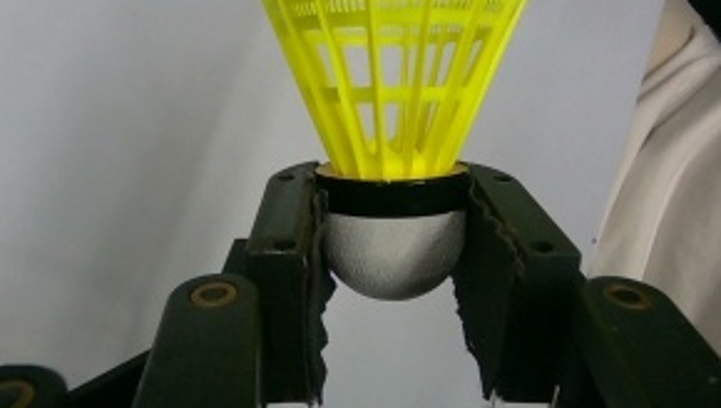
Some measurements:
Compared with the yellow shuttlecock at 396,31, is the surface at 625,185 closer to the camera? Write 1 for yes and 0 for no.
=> 0
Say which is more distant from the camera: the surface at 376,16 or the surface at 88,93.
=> surface at 88,93
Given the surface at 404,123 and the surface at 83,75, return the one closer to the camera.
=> surface at 404,123
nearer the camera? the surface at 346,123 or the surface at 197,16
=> surface at 346,123
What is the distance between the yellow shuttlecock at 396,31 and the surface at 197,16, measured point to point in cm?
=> 20.3
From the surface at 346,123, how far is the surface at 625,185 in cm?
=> 28.9
